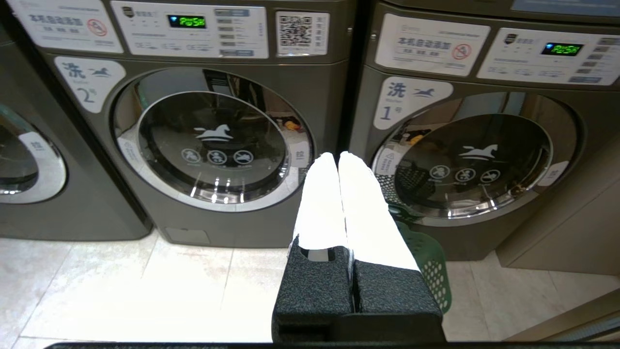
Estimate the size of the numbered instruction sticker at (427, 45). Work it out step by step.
Actual size ≈ 19.1 cm
Edge pixels: (380, 39), (479, 52)
Apparent size = √((479 - 380)² + (52 - 39)²) = 100 px
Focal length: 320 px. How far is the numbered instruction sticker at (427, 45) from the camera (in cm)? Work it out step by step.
Distance from the camera = focal length × actual size / apparent size = 320 × 19.1 / 100 = 61.1 cm
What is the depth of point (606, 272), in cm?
132.3
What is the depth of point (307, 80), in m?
0.714
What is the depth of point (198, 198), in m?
1.028
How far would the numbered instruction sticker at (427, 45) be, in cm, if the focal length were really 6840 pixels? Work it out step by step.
Distance from the camera = focal length × actual size / apparent size = 6840 × 19.1 / 100 = 1306.4 cm
